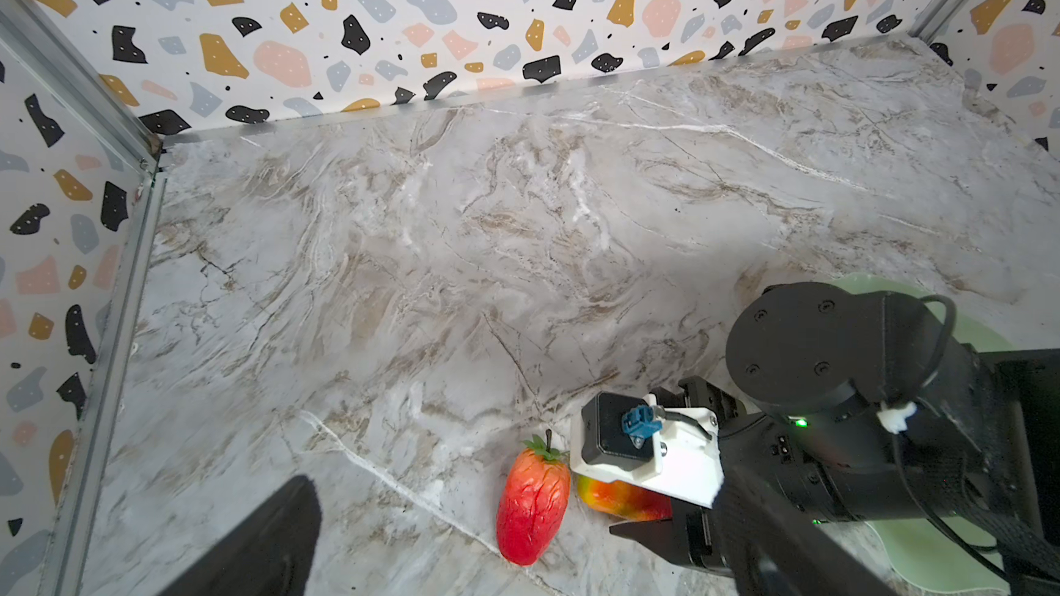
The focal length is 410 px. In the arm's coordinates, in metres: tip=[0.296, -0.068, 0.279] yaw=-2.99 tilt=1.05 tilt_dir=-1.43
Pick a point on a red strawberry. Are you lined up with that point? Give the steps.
Red strawberry: pixel (534, 498)
Where the gripper would land if lowered straight down: (503, 536)
Offset right in the picture ≈ 0.021 m
Offset up in the picture ≈ 0.020 m
Picture right, in the arm's axes = (cos(yaw), sin(yaw)) = (cos(-2.99), sin(-2.99)) = (-0.989, -0.151)
Picture up, in the arm's axes = (-sin(yaw), cos(yaw)) = (0.151, -0.989)
Move = offset right × picture right + offset up × picture up = 0.021 × (-0.989, -0.151) + 0.020 × (0.151, -0.989) = (-0.018, -0.023) m
Target = tip + move = (0.296, -0.068) + (-0.018, -0.023) = (0.278, -0.091) m
Length of the move = √((-0.018)² + (-0.023)²) = 0.029 m
Lined up (within 0.02 m)? 0.029 ≥ 0.02, so no
